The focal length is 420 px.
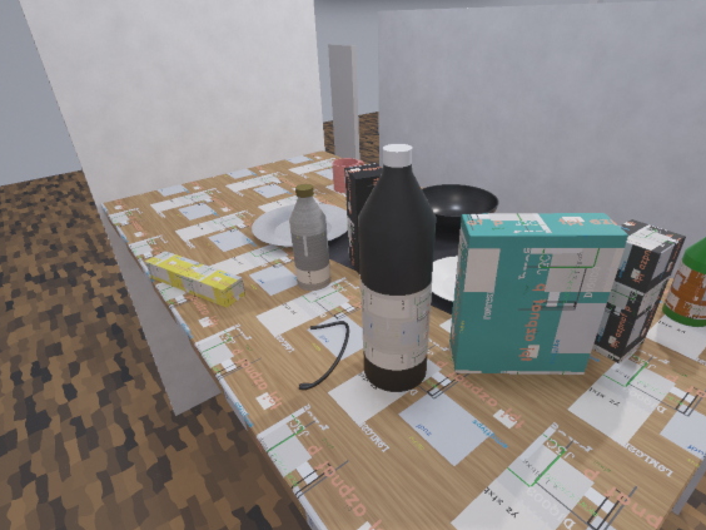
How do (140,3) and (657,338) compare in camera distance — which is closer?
(657,338)

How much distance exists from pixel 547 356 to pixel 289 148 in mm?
1155

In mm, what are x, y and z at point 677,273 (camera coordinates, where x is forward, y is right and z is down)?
(641, 499, 14)

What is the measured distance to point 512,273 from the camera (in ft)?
1.624

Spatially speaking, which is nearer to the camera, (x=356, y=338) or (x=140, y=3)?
(x=356, y=338)

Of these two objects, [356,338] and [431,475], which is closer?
[431,475]

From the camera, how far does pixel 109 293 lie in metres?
2.362

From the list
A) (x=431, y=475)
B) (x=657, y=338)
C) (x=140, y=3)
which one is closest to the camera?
(x=431, y=475)

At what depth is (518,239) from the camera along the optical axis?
472 millimetres

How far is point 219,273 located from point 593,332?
0.595m

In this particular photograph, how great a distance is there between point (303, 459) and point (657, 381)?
18.49 inches

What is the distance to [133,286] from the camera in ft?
4.359

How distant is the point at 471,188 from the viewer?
3.321ft

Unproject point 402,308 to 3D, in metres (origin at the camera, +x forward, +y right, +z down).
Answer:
(0.488, 0.057, 0.051)

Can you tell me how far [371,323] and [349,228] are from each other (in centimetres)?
32.4

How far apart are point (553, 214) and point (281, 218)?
0.667m

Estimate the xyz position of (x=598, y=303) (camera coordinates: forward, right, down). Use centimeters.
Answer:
(50.9, 29.9, 4.7)

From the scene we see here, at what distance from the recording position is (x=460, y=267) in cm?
53.9

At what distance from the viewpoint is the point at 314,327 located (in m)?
0.674

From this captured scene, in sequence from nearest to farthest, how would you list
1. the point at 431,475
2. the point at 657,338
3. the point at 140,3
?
the point at 431,475 → the point at 657,338 → the point at 140,3

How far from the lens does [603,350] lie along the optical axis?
0.595m

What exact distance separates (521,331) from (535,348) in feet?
0.121

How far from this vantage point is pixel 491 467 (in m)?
0.461
